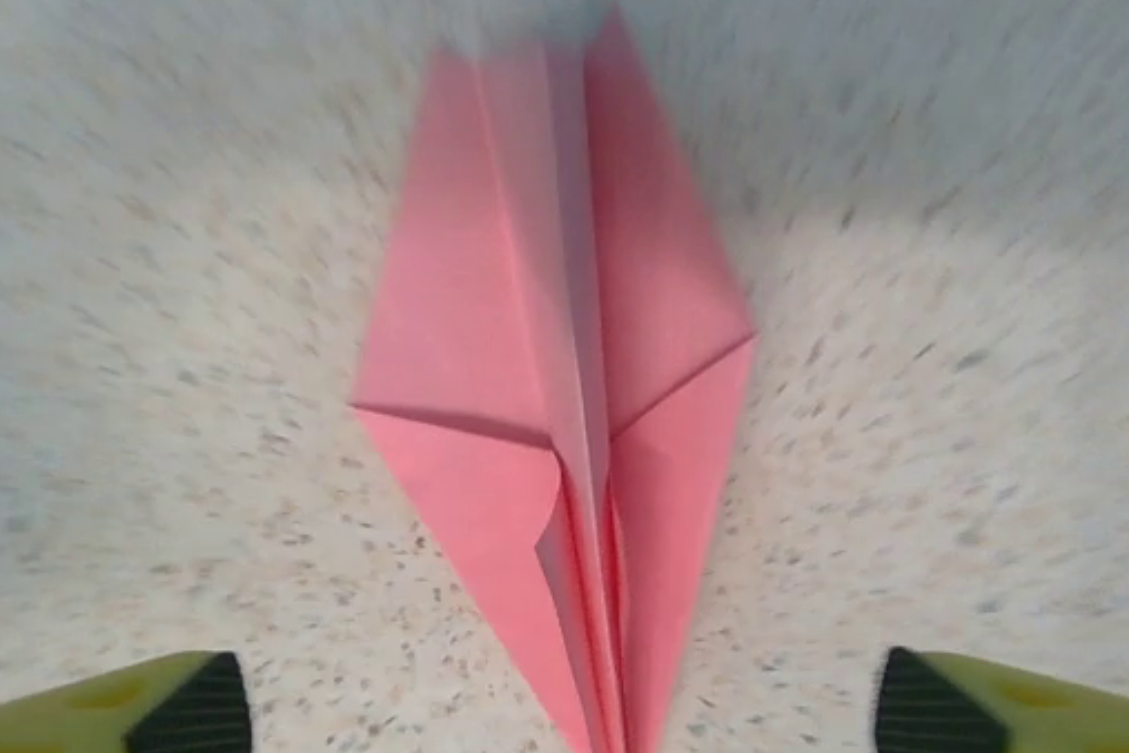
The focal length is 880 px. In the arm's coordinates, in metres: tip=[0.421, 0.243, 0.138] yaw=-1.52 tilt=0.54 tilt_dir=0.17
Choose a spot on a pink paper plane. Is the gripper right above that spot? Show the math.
Pink paper plane: pixel (551, 386)
Spot straight below the gripper: (597, 557)
Error right in the image ≈ -0.011 m
Error up in the image ≈ 0.041 m
Image right, in the arm's axes = (cos(yaw), sin(yaw)) = (cos(-1.52), sin(-1.52)) = (0.051, -0.999)
Image up, in the arm's axes = (-sin(yaw), cos(yaw)) = (0.999, 0.051)
Move = error right × image right + error up × image up = -0.011 × (0.051, -0.999) + 0.041 × (0.999, 0.051) = (0.040, 0.013) m
New position = tip + move = (0.421, 0.243) + (0.040, 0.013) = (0.461, 0.256) m
Length of the move = √(0.040² + 0.013²) = 0.042 m
Lined up (within 0.02 m)? 0.042 ≥ 0.02, so no
